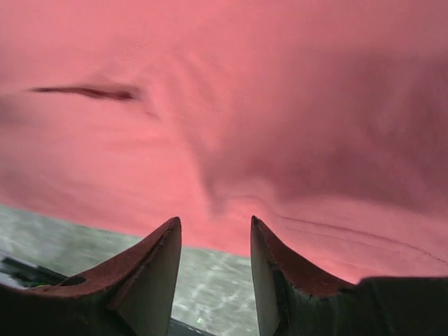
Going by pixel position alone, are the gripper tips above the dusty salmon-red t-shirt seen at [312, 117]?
no

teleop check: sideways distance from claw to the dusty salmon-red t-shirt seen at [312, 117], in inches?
right by 1.8

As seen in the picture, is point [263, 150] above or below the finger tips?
above

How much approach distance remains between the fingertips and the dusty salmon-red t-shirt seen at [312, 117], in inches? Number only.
1.3

